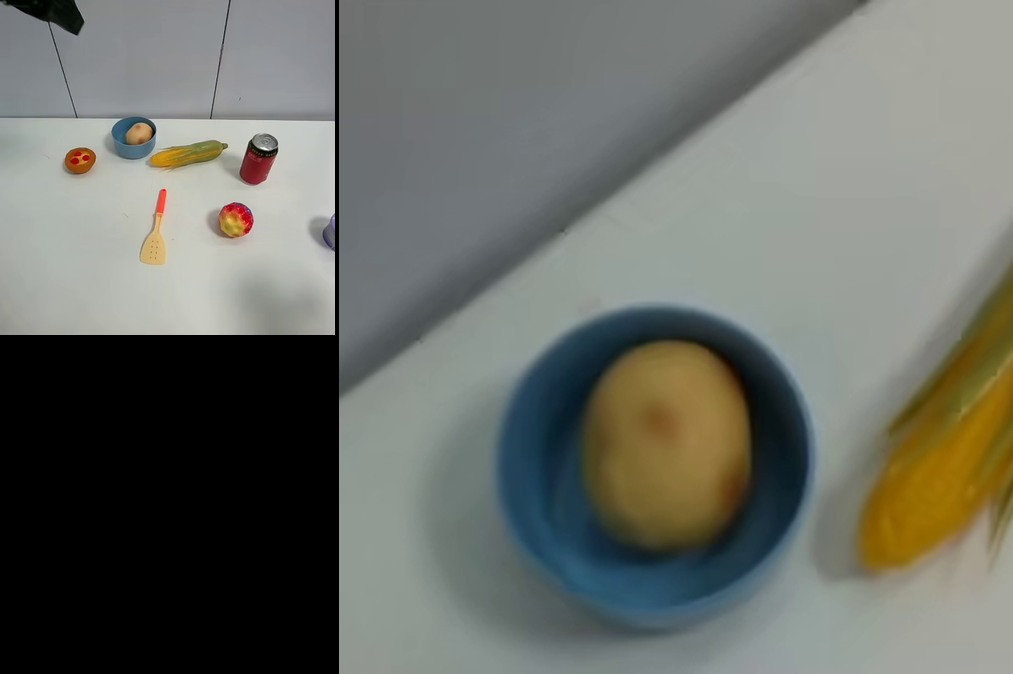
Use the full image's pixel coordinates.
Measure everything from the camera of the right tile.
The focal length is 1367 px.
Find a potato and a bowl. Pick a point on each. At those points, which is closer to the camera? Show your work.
Potato: pixel (666, 443), depth ≈ 45.4 cm
Bowl: pixel (544, 526), depth ≈ 50.2 cm
Depths: 45.4 < 50.2
Closer to the camera: potato
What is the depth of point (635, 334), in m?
0.48
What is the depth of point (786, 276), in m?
0.55
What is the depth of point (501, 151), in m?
0.54
